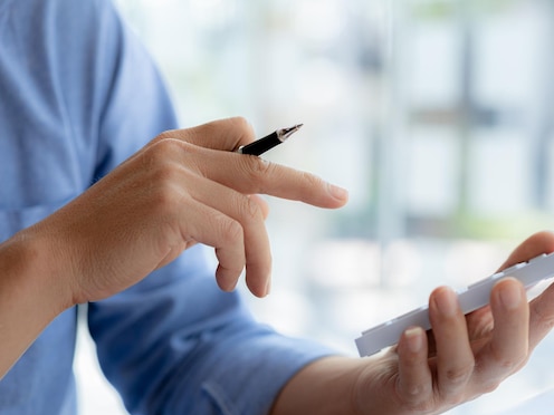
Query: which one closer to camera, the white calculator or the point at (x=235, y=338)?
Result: The white calculator.
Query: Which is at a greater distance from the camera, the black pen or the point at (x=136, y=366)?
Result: The point at (x=136, y=366).
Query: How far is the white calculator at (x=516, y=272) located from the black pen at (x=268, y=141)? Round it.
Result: 5 inches.
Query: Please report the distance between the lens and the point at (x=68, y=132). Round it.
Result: 32 inches.
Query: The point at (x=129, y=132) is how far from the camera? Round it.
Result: 33 inches.
